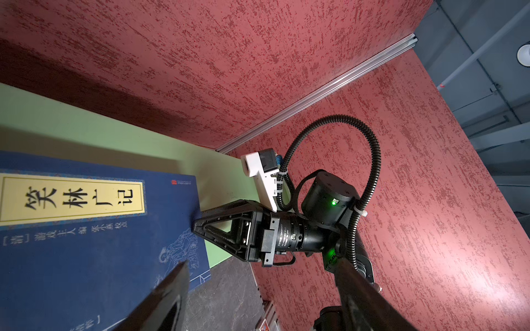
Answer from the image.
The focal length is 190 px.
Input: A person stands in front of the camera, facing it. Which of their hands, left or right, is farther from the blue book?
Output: left
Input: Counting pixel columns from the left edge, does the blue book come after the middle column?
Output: no
